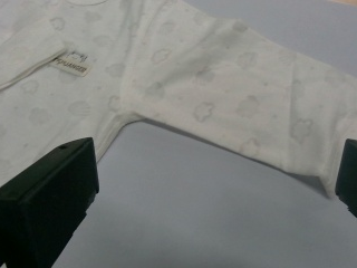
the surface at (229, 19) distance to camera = 0.21 meters.
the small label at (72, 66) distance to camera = 0.21 meters.
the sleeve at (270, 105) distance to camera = 0.17 meters.
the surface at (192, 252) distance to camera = 0.15 meters.
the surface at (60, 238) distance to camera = 0.07 meters.
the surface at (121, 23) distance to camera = 0.22 meters.
